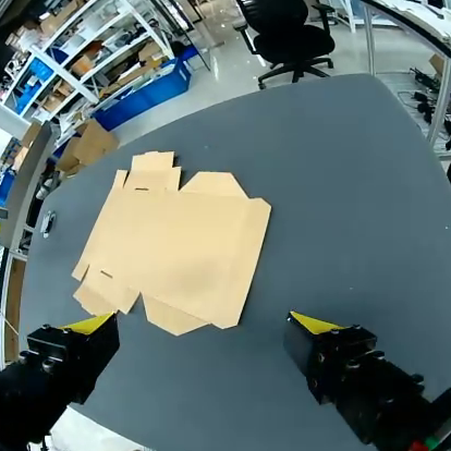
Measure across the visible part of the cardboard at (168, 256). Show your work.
Real span ≈ 26.4 cm
Edges: (148, 319), (195, 175)
Span in pixels = √((195 − 148)² + (319 − 175)²) = 151 px
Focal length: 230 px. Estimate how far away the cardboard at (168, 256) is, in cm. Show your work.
Distance = focal length × real span ÷ span in pixels = 230 × 26.4 ÷ 151 = 40.2 cm
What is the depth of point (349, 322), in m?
0.220
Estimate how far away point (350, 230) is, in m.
0.256
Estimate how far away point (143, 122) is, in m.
2.036
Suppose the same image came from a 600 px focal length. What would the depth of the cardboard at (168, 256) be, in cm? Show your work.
Distance = focal length × real span ÷ span in pixels = 600 × 26.4 ÷ 151 = 104.9 cm
